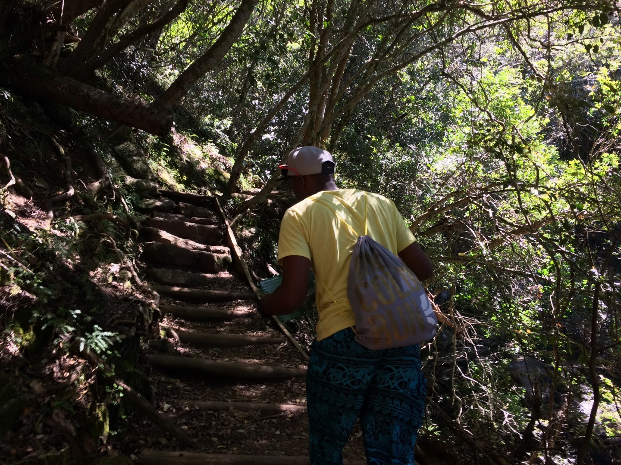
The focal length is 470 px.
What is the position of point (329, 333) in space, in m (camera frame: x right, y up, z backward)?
(0.07, -0.39, -1.83)

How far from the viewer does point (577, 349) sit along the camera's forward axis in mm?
4766

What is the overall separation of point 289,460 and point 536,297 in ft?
12.3

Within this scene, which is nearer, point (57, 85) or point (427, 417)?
point (427, 417)

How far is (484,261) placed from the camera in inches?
207

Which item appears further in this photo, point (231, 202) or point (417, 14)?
point (231, 202)

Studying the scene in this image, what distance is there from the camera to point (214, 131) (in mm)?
13102

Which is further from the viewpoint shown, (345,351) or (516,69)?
(516,69)

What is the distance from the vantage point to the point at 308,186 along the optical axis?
83.4 inches

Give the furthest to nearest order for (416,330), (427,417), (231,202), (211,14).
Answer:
(211,14)
(231,202)
(427,417)
(416,330)

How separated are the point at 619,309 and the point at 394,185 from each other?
6.35 metres

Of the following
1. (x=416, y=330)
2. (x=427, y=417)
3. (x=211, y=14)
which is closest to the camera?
(x=416, y=330)

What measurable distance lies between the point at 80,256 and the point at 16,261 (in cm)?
108

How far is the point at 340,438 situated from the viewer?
182 centimetres

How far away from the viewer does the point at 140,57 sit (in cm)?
1049

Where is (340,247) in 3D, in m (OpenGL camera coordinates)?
(0.12, -0.06, -1.86)

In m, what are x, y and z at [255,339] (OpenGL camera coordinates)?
(-0.59, -1.17, -5.16)

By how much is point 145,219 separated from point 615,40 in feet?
19.8

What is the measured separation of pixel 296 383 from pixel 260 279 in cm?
277

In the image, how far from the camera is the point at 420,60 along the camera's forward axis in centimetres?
1277

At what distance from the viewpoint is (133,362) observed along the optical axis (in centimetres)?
364

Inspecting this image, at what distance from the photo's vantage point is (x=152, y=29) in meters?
6.90

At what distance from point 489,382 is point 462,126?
4.73 meters
